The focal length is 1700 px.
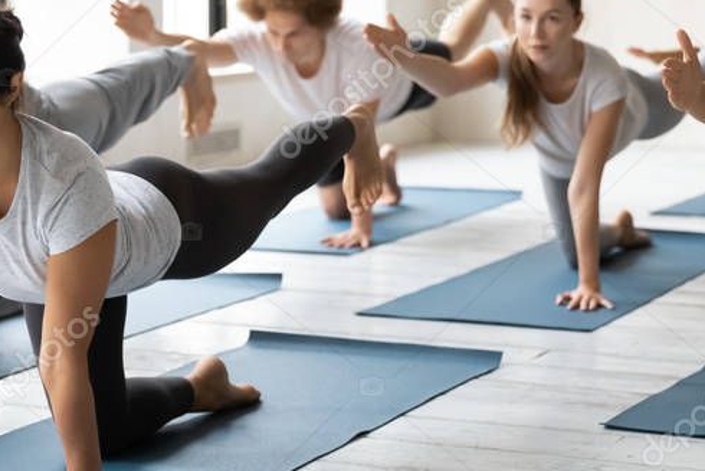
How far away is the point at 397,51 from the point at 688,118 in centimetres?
430

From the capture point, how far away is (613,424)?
315cm

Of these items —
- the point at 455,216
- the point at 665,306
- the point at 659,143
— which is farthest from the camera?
the point at 659,143

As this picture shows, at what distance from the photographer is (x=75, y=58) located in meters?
6.09

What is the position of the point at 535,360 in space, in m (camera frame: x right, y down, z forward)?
(0.39, 0.27, 3.69)

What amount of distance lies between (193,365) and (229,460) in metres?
0.69

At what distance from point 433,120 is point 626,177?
1873 millimetres

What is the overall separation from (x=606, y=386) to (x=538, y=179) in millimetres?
3373

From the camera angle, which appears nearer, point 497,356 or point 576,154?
point 497,356

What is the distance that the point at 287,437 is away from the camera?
3029 millimetres

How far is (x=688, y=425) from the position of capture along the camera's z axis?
10.3 ft

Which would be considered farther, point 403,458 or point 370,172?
point 370,172

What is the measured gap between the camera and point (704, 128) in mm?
7859

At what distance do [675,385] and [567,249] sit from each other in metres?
1.31

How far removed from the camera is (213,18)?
7179mm

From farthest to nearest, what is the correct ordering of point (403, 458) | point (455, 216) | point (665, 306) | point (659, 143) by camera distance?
point (659, 143) > point (455, 216) > point (665, 306) > point (403, 458)

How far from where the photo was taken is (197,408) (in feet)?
10.3

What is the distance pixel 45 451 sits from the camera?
2924mm

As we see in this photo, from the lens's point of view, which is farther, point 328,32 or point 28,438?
point 328,32

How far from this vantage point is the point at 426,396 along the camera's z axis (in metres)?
3.34

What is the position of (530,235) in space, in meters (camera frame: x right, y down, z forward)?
(0.56, 0.00, 5.40)

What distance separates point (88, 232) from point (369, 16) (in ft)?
18.0

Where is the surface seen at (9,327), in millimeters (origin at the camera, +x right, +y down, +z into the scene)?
(-799, 215, 3940)
